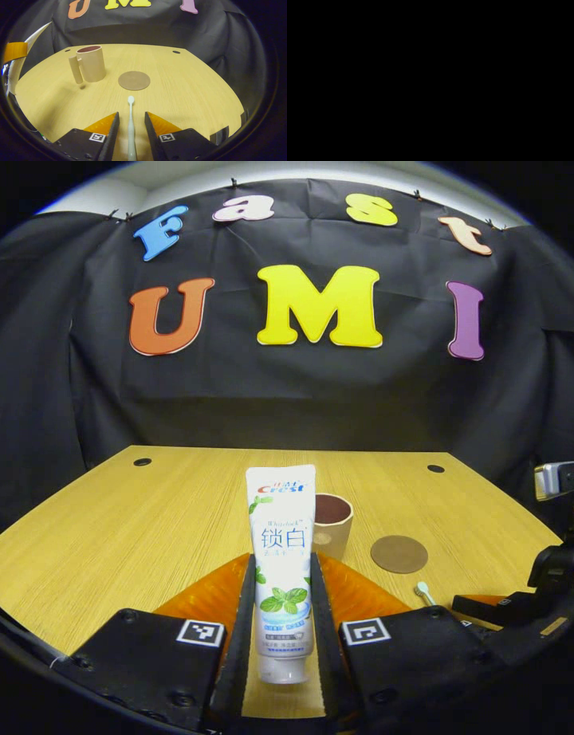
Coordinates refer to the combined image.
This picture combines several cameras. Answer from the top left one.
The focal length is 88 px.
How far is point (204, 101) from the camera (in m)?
0.16
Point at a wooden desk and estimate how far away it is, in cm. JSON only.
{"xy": [190, 88], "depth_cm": 21.7}
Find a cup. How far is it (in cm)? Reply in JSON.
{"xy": [90, 63], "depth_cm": 20.6}
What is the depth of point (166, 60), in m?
0.38
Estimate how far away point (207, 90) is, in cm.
20.0
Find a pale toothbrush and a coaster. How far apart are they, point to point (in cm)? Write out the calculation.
Pale toothbrush: at (131, 129), depth: about 12.1 cm
Coaster: at (134, 80), depth: about 25.1 cm
Gap in the image plane: about 8.4 cm
Depth gap = 25.1 - 12.1 = 13.0 cm
Total distance = sqrt(gap in the image plane^2 + depth gap^2) = sqrt(8.4^2 + 13.0^2) = 15.5 cm
